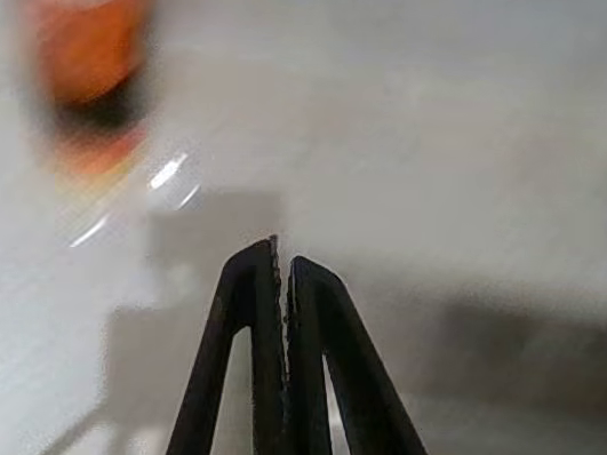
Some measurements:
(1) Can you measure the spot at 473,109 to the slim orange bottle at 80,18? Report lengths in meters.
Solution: ~0.266 meters
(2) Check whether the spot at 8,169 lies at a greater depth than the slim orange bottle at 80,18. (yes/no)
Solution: yes
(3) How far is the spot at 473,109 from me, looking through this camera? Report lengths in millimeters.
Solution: The depth is 479 millimeters.
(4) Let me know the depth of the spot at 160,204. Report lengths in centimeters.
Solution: 41.1 centimeters, roughly.
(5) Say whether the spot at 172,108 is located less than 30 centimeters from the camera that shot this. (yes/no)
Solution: no
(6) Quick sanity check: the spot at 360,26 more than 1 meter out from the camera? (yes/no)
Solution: no
